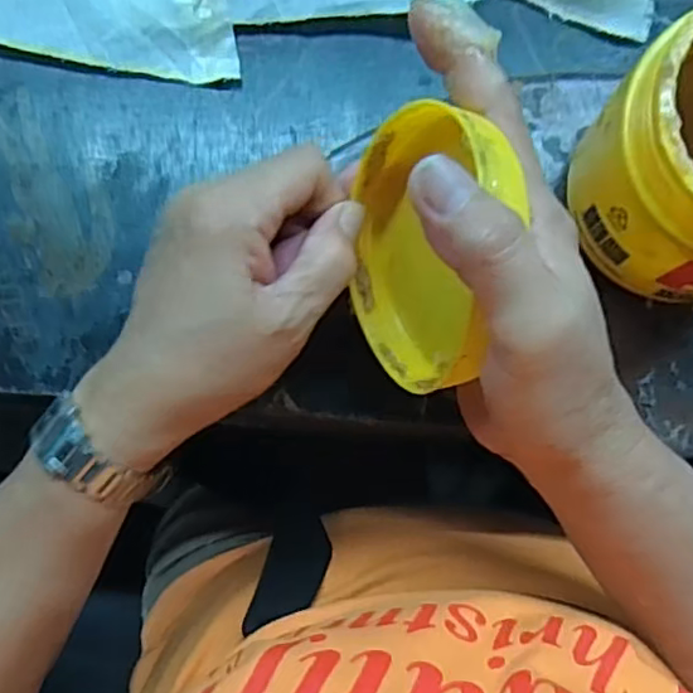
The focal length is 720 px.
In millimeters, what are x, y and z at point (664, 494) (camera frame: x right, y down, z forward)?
(106, 52, 251)

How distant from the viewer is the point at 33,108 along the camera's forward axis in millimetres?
374

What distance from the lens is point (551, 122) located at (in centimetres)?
35.6

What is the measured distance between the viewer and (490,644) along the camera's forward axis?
0.270 metres

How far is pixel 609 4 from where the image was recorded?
38.3 centimetres

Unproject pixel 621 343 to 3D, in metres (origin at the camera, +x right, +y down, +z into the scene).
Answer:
(0.121, 0.002, 0.340)

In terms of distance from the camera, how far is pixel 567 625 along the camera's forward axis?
0.906ft

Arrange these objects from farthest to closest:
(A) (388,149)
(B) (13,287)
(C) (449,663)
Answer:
(B) (13,287), (A) (388,149), (C) (449,663)

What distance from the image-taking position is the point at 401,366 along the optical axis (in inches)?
11.65

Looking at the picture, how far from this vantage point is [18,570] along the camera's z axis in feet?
0.855

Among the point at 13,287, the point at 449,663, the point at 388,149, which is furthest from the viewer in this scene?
the point at 13,287

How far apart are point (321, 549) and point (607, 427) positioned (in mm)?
172

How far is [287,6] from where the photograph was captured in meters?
0.374

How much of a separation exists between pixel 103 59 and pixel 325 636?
0.296 metres

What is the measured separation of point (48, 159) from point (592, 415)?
29.0 cm

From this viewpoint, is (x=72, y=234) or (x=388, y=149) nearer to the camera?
(x=388, y=149)

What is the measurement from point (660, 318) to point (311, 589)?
0.669 ft

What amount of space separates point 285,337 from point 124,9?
0.211 m

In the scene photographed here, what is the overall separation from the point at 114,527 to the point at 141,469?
41 millimetres

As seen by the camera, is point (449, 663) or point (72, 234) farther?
point (72, 234)

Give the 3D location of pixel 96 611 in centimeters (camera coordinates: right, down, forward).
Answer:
(-18.8, 20.0, 49.8)

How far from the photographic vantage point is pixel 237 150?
37.1cm
